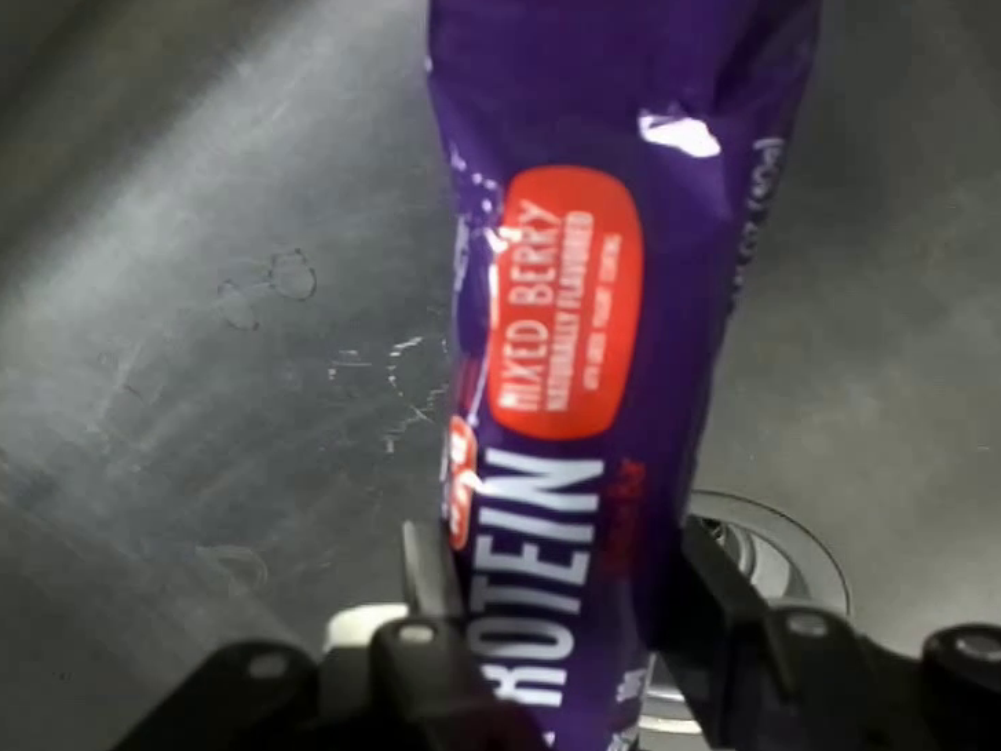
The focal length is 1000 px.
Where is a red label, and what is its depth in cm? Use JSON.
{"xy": [565, 301], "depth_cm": 12.5}
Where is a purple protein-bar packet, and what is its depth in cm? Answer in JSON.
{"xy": [614, 90], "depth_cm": 11.4}
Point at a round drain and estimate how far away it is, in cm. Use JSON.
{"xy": [774, 549], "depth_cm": 35.3}
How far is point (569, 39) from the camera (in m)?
0.112
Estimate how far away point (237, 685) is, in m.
0.117
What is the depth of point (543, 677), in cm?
15.3
